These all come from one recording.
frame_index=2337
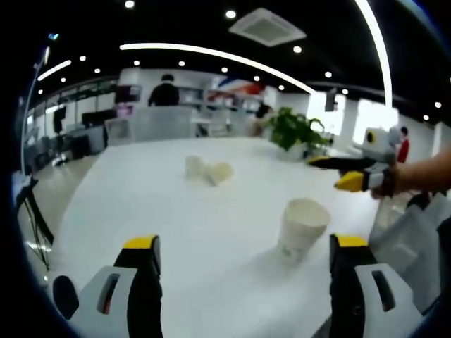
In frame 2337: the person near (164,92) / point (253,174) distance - 2215 mm.
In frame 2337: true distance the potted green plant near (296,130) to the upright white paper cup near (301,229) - 692 mm.
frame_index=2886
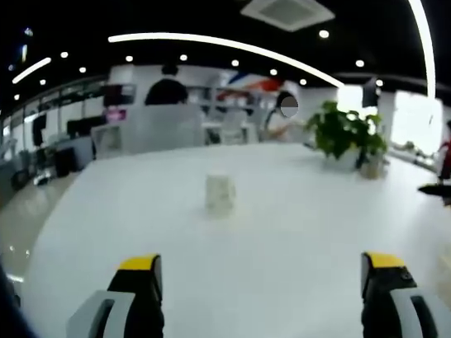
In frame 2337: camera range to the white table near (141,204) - 311 mm.
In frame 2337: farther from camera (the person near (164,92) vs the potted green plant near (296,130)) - The person.
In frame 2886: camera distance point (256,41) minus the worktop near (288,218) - 3221 mm.
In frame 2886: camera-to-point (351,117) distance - 556 mm.
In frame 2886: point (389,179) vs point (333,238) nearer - Point (333,238).
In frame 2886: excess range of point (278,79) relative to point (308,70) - 1726 mm.
